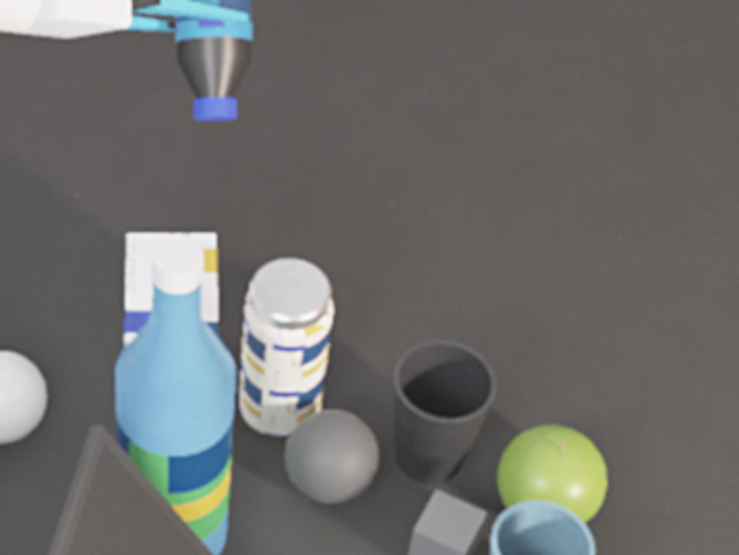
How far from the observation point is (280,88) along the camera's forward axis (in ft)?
5.034

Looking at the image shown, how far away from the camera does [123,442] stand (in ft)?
3.652

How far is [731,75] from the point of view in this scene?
1.595 metres

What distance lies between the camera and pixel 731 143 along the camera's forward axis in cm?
153.9

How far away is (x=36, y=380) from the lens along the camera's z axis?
1.240 meters

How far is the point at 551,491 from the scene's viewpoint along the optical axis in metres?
1.215

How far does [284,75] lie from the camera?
1.545 meters

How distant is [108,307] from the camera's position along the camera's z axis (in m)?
1.357
